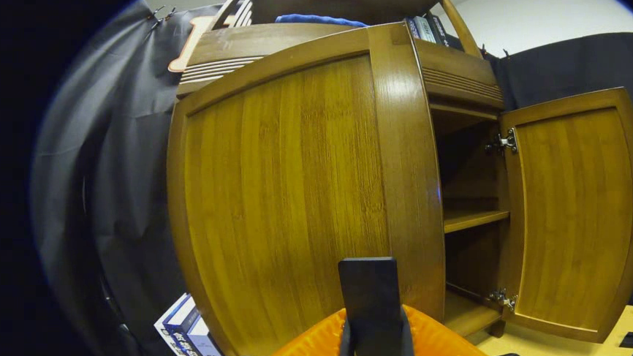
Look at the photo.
distance from camera to the spot at (428, 235) ... 0.12m.
range offset the spot at (234, 167) behind the black upright handle seen at (370, 322) ... 0.09m.
the spot at (319, 172) depth (from camera) ... 0.15m.
farther one between the spot at (355, 162) and the spot at (509, 289) ... The spot at (509, 289).
